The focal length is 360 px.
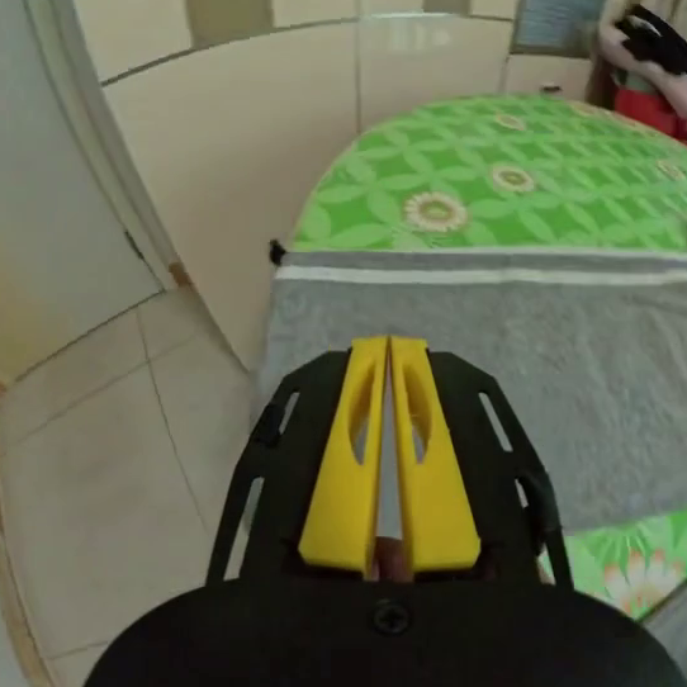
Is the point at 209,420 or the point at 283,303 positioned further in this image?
the point at 209,420

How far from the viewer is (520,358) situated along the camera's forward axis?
0.29 meters

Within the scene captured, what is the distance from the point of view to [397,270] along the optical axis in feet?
1.15

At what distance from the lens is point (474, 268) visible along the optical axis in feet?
1.14

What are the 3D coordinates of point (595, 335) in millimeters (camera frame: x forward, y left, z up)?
(294, -245, 8)

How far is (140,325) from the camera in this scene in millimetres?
1465

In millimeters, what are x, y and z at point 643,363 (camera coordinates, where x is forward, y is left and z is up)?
(270, -291, -19)

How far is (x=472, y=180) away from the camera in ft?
1.42

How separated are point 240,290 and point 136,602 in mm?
1099

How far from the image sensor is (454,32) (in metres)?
0.65

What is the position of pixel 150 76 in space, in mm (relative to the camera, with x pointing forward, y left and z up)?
(476, 355, 468)

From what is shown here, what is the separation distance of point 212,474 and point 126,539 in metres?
0.42

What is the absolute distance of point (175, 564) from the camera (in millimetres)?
956

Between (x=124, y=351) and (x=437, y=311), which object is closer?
(x=437, y=311)

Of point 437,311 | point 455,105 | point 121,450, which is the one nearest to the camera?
point 437,311

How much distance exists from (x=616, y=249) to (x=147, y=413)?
1.46 metres

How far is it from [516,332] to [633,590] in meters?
0.24

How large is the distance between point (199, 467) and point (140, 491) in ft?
0.84

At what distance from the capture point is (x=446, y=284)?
1.109ft

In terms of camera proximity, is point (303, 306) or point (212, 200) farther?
point (212, 200)

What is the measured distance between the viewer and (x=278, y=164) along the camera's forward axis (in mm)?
747

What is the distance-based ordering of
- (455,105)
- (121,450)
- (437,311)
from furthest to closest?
(121,450) → (455,105) → (437,311)

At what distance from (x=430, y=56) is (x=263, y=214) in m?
0.57
